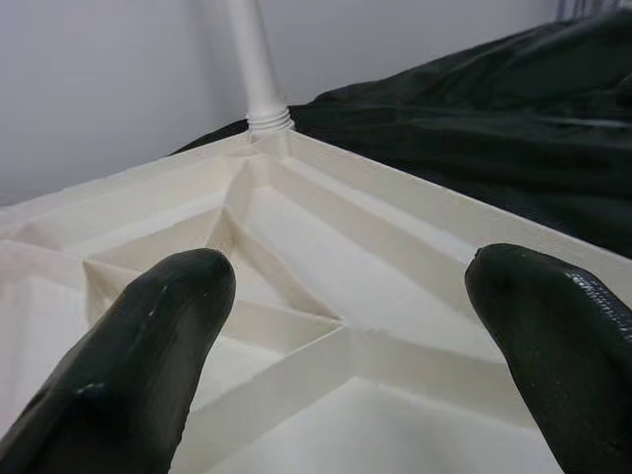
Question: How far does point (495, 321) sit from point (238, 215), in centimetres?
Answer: 26.3 centimetres

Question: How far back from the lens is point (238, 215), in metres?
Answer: 0.328 metres

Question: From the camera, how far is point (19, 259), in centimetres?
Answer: 28.8 centimetres

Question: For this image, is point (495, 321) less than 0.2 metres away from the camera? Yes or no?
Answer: yes

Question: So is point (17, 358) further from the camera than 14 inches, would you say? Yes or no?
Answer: no

